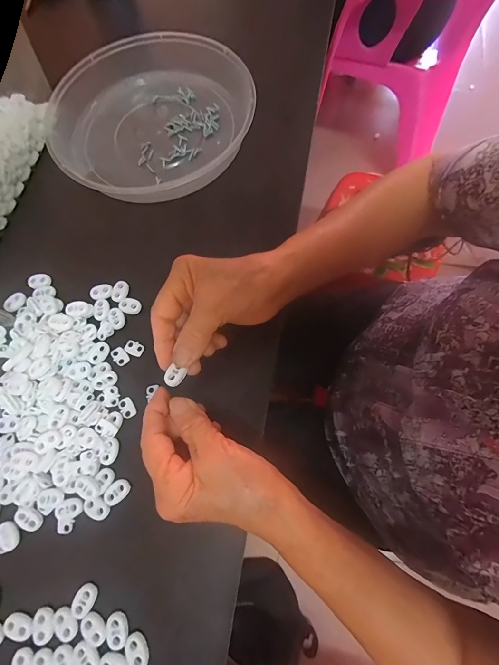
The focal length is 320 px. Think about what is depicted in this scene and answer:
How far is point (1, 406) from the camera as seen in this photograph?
0.953 feet

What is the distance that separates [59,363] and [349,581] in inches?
11.69

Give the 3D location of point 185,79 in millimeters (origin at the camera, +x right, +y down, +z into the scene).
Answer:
(-83, -328, 414)

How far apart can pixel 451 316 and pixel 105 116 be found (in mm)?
460

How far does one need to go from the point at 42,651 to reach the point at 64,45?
792mm

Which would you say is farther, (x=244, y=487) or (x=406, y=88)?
(x=406, y=88)

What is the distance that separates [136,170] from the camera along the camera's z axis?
376 mm

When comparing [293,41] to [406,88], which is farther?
[406,88]

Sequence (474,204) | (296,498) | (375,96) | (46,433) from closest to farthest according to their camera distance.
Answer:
(296,498) < (474,204) < (46,433) < (375,96)

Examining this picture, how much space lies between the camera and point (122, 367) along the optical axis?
304mm

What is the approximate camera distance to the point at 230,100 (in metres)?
0.401

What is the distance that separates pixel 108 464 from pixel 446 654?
28.9cm

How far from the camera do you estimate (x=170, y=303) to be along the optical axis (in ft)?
0.812

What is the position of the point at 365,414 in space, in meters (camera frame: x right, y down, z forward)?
(0.123, 0.088, 0.339)

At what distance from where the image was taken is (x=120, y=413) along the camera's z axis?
0.953 ft

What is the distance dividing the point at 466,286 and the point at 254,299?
0.181 meters

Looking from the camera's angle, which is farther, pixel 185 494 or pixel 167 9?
pixel 167 9

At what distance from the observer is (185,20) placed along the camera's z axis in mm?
512

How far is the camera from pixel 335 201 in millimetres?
739

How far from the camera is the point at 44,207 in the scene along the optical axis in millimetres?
369

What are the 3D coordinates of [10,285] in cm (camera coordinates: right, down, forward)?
(-25.4, -5.0, 33.9)

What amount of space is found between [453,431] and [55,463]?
32.1cm

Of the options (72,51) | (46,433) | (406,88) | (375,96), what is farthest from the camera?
(375,96)
